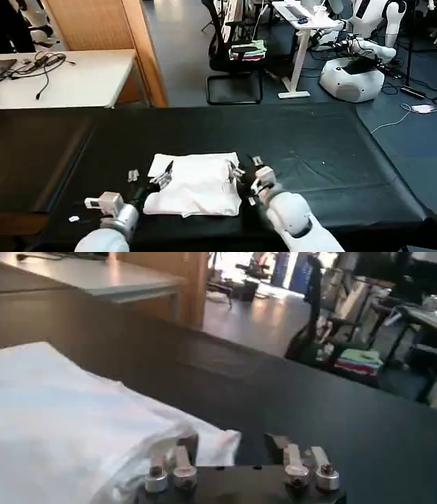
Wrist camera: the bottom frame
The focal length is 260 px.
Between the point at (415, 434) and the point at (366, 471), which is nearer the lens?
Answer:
the point at (366, 471)
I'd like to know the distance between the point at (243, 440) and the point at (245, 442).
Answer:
around 0.004 meters
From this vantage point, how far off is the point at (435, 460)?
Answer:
around 0.315 meters
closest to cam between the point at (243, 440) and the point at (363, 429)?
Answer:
the point at (243, 440)
